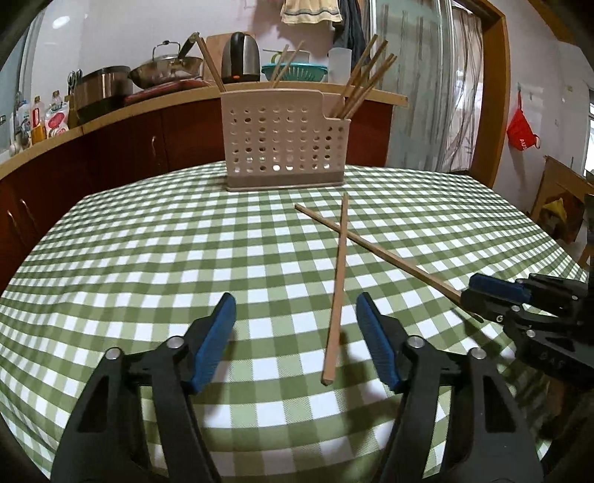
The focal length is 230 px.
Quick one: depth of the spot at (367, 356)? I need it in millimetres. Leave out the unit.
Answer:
124
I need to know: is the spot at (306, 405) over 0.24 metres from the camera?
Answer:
no
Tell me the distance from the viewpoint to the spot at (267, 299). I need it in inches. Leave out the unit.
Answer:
6.4
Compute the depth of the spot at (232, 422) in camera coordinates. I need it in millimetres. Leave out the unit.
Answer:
88
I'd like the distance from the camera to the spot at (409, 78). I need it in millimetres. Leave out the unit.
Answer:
1208
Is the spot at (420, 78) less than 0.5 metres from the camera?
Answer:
no
